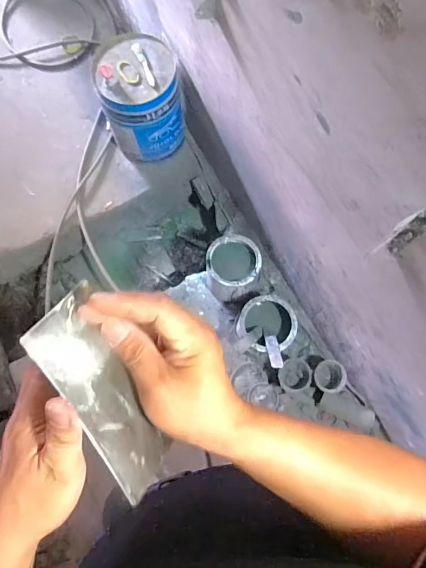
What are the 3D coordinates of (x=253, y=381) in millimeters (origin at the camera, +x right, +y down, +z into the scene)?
(131, 319, 1343)

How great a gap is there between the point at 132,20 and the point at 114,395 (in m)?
1.73

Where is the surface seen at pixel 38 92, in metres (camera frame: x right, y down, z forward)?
(-0.724, -0.794, 1.702)

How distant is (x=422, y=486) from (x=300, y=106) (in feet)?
2.23

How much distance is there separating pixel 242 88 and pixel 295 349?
82.3cm

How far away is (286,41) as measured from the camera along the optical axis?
730 millimetres

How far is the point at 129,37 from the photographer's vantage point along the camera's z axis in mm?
1376

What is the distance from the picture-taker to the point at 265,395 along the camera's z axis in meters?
1.32

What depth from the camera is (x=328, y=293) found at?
3.736ft

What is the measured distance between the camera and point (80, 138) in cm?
161.8

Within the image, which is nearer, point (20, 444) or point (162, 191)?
point (20, 444)

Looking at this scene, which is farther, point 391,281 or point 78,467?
point 391,281

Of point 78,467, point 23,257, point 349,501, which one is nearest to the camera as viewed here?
point 78,467

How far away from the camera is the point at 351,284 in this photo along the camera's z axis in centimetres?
95.3

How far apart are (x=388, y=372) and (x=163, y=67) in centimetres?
110.8

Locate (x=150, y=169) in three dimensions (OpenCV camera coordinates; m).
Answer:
(-0.257, -0.467, 1.683)

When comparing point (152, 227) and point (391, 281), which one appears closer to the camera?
point (391, 281)

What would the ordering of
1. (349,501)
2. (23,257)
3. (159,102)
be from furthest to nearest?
(23,257)
(159,102)
(349,501)

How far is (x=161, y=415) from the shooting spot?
0.28m

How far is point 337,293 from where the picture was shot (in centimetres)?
107.8

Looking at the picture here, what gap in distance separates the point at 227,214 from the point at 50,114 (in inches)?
33.09

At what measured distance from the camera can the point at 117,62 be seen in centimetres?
128.3

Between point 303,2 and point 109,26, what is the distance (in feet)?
4.67
